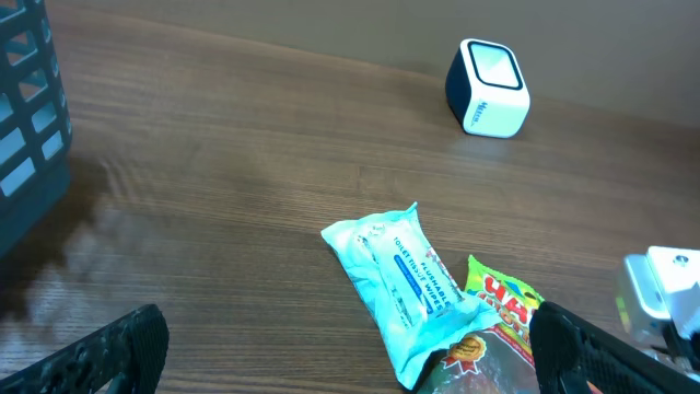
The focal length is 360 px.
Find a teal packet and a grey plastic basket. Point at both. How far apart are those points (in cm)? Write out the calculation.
Teal packet: at (427, 313), depth: about 22.0 cm
Grey plastic basket: at (35, 124), depth: about 21.7 cm
Difference across the image: about 26.9 cm
Depth difference = 22.0 - 21.7 = 0.3 cm
Distance = sqrt(difference across the image^2 + depth difference^2) = sqrt(26.9^2 + 0.3^2) = 26.9 cm
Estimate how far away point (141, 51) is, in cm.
46.5
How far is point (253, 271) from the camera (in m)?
0.264
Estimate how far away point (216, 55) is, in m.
0.501
